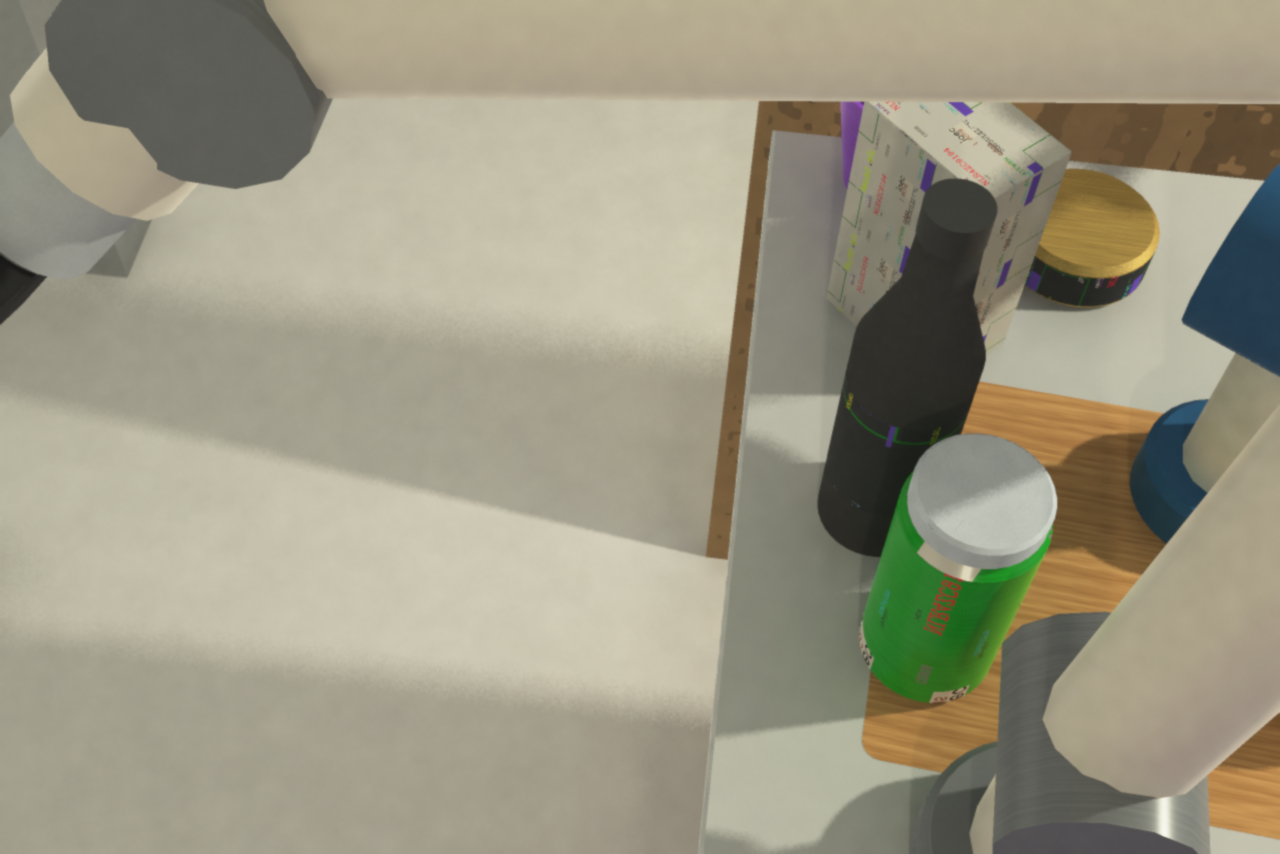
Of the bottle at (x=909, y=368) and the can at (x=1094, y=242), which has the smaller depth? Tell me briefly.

The bottle sits closer.

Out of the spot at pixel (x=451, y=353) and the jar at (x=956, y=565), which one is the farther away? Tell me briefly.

The spot at pixel (x=451, y=353), by depth.

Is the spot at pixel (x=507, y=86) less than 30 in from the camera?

yes

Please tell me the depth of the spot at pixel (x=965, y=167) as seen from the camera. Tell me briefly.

I'd estimate 28.5 in.

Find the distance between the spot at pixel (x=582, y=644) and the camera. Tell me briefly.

It's about 68.0 in away.

